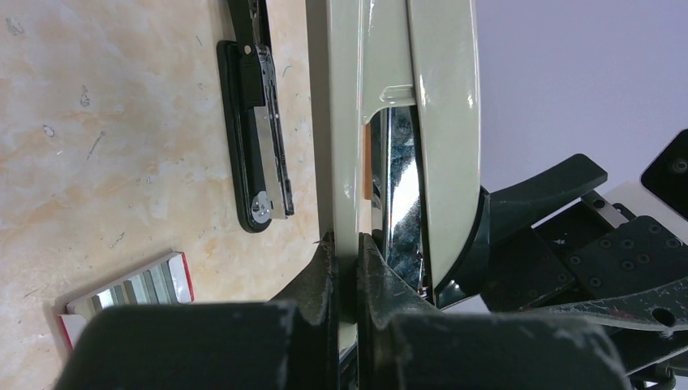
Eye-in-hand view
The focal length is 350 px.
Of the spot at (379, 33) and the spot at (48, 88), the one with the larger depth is the spot at (48, 88).
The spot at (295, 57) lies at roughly 35.1 centimetres from the camera.
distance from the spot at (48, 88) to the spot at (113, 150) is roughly 4.2 centimetres
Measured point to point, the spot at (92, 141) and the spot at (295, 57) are 21.3 centimetres apart.
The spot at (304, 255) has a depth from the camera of 39.7 centimetres.
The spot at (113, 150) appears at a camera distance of 20.1 centimetres.
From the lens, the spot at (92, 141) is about 19.0 centimetres away.
